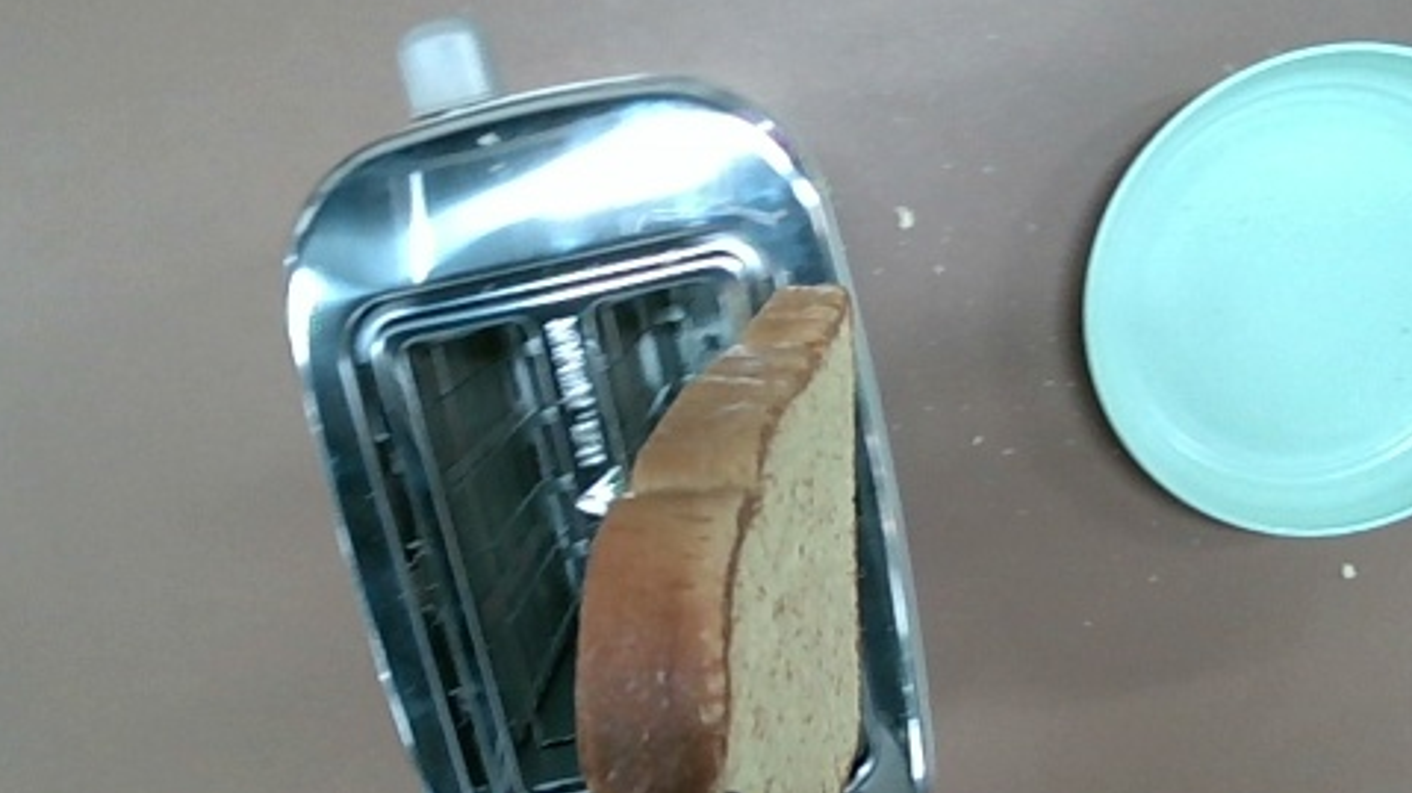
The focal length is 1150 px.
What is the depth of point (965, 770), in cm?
52.8
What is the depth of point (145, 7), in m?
0.464
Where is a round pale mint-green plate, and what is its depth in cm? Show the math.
Pixel: (1339, 252)
Endpoints: (1335, 45), (1335, 532)
Size in the image = 532 - 45 = 487 px
Real size ≈ 19.8 cm
Depth = focal length · real size / size in the image = 1150 · 19.8 / 487 = 46.8 cm
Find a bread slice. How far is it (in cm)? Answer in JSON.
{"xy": [717, 632], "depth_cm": 14.3}
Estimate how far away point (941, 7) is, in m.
0.459
